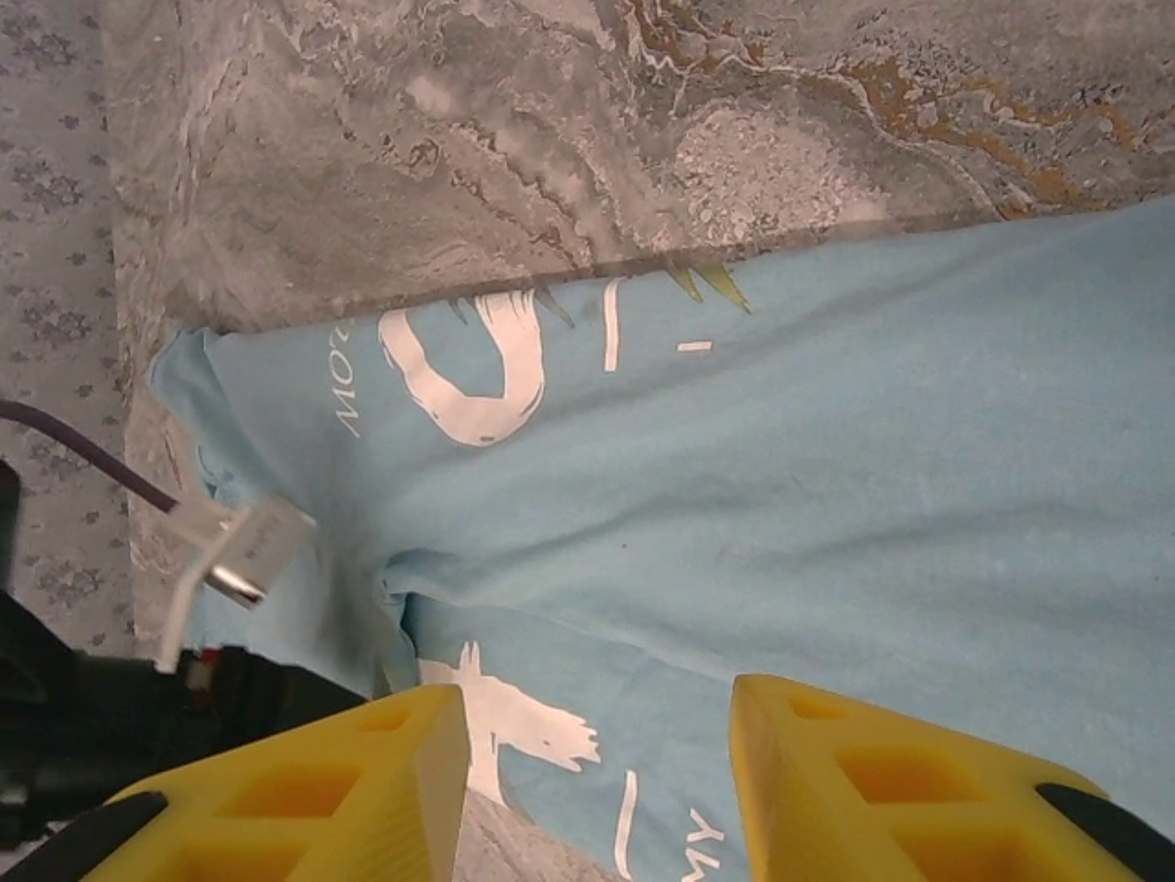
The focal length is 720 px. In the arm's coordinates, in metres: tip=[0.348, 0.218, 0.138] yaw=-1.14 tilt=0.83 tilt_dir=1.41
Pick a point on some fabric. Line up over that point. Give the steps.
Fabric: at (874, 476)
Spot straight below the gripper: (915, 568)
Gap right in the picture ~ -0.010 m
Gap up in the picture ~ 0.023 m
Picture right, in the arm's axes = (cos(yaw), sin(yaw)) = (cos(-1.14), sin(-1.14)) = (0.418, -0.909)
Picture up, in the arm's axes = (-sin(yaw), cos(yaw)) = (0.909, 0.418)
Move = gap right * picture right + gap up * picture up = -0.010 * (0.418, -0.909) + 0.023 * (0.909, 0.418) = (0.017, 0.019) m
Target = tip + move = (0.348, 0.218) + (0.017, 0.019) = (0.365, 0.237) m
Distance to move = sqrt(0.017**2 + 0.019**2) = 0.025 m
Already lined up (within 0.02 m)? 0.025 >= 0.02, so no
